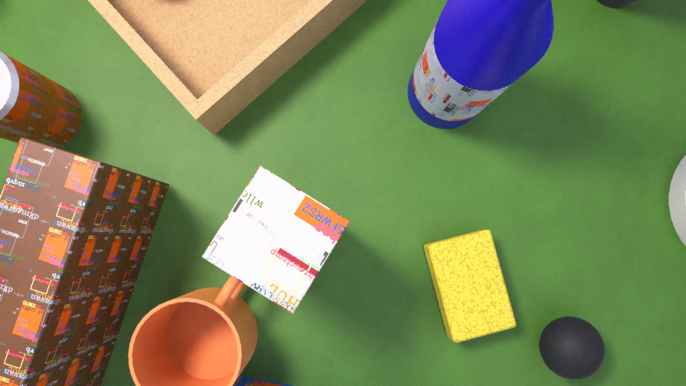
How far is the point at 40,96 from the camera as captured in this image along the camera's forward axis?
1.581 ft

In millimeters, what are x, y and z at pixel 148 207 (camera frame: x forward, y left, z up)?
(523, 178, -14)

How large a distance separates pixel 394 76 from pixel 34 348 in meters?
0.39

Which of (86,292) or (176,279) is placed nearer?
(86,292)

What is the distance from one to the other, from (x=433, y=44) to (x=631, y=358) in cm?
37.0

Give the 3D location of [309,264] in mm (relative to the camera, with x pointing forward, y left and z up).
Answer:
(362, 21, -45)

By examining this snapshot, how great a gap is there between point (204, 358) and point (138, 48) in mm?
292

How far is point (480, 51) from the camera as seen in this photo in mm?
372

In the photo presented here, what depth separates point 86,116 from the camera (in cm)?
56.7

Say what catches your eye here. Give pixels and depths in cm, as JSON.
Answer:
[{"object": "ball", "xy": [572, 348], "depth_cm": 50.4}, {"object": "box", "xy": [276, 239], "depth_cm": 36.2}, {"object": "sponge", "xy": [468, 286], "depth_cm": 52.3}, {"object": "mug", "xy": [194, 339], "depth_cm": 54.9}]

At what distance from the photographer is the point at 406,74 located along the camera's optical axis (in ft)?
1.89

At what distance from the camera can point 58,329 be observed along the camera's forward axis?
413 millimetres

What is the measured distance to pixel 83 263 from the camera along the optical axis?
1.382 ft

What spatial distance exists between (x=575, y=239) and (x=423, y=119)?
0.19 m

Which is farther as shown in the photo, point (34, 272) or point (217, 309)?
point (217, 309)

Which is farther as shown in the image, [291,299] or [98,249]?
[98,249]

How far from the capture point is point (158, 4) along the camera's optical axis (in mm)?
575

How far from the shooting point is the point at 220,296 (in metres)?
0.47
